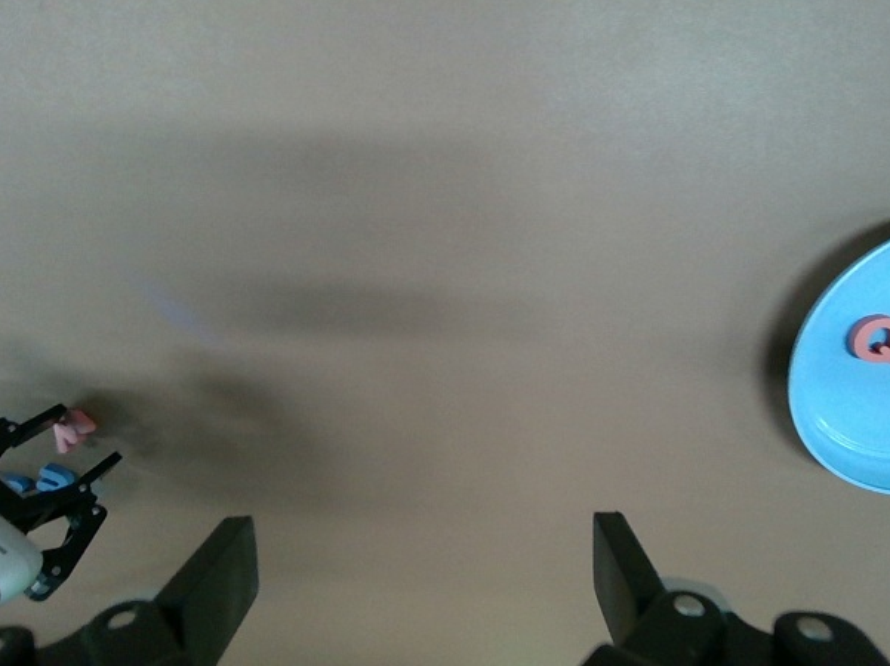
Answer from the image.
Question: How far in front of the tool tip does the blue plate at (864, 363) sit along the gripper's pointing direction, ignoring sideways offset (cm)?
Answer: 22.0 centimetres

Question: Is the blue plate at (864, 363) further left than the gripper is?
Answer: no

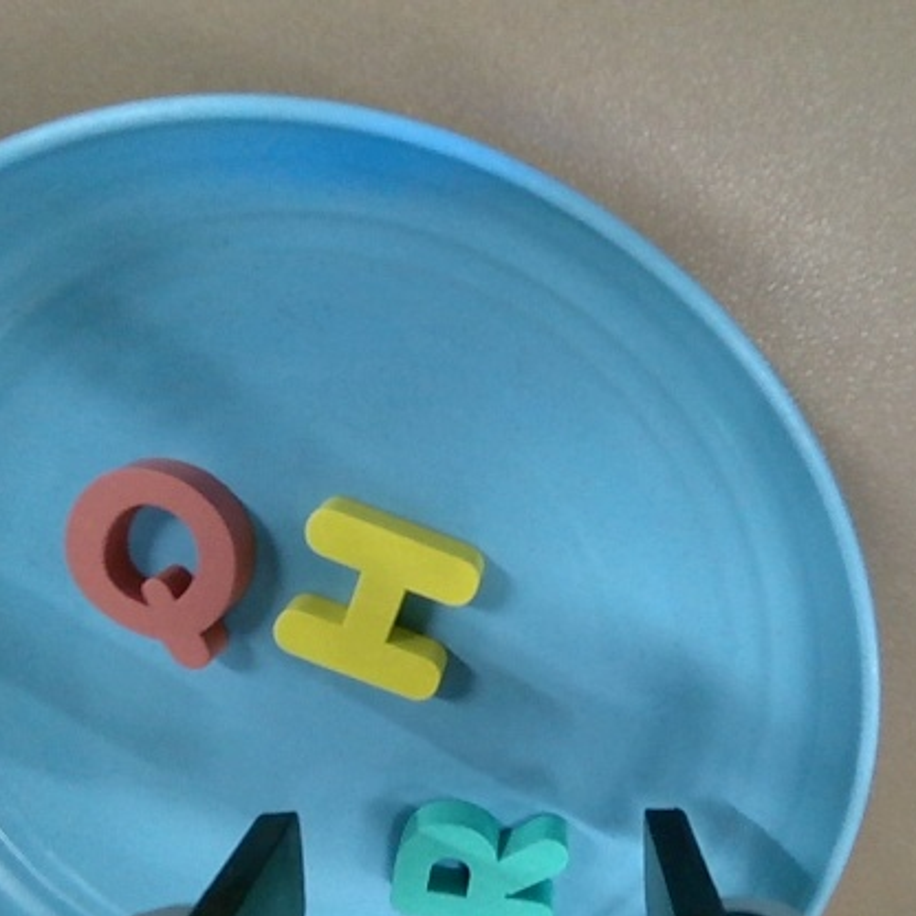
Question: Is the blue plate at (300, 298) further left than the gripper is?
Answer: yes

